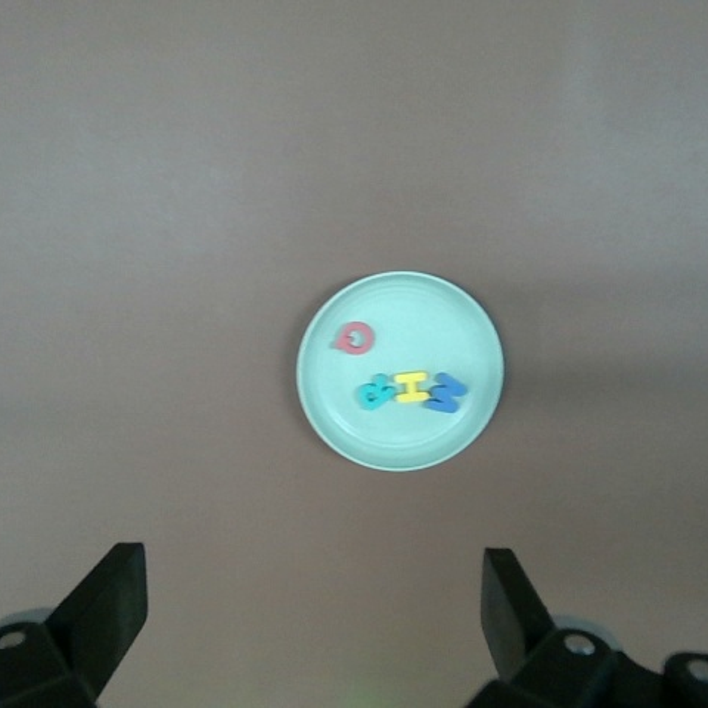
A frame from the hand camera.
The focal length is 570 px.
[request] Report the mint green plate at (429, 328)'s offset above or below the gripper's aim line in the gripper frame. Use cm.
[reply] Move the gripper 5.8 cm up.
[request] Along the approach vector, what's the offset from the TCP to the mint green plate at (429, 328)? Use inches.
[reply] Approx. 16.2 in.
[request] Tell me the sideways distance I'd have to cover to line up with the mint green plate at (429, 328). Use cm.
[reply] Estimate: 8.8 cm right.
